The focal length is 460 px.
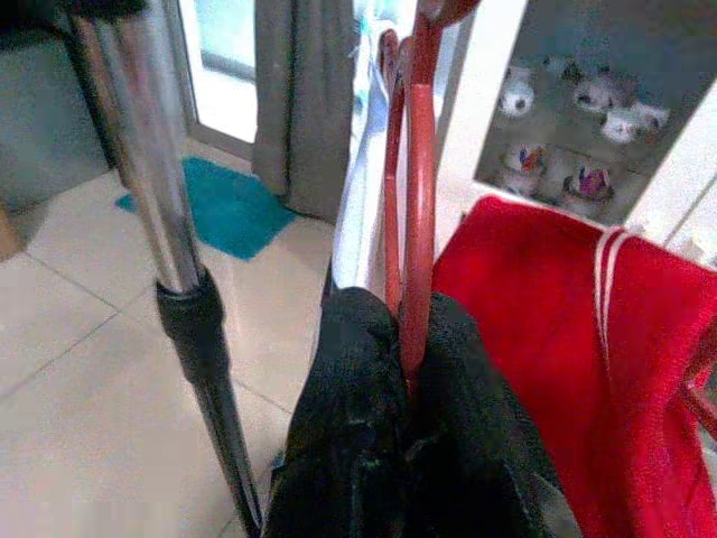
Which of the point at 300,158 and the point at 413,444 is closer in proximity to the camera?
the point at 413,444

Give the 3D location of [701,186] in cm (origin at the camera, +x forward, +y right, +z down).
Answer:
(59.4, 45.5, -10.3)

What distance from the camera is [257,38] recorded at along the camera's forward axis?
1050mm

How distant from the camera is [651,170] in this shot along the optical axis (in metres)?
0.637

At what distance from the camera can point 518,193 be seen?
0.764 m

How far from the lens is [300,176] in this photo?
1225mm

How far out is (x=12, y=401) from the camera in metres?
0.916

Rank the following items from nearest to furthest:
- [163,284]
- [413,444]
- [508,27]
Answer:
[413,444] < [163,284] < [508,27]

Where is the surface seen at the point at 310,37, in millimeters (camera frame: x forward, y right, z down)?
(969, -103, -489)

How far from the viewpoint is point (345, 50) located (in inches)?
39.49

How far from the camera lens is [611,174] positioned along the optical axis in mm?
680

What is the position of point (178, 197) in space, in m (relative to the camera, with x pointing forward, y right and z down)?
(0.188, -0.075, -0.028)

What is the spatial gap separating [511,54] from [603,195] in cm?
25.7

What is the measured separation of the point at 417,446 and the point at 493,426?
0.035ft

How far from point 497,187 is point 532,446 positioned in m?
0.748

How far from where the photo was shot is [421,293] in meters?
0.070

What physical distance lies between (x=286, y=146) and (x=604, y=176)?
2.569 ft

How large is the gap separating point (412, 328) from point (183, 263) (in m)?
0.166

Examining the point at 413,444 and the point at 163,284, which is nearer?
the point at 413,444

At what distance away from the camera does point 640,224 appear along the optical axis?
26.08 inches

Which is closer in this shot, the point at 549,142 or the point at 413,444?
the point at 413,444

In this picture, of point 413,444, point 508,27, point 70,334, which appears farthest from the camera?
point 70,334

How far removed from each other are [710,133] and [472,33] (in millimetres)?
326
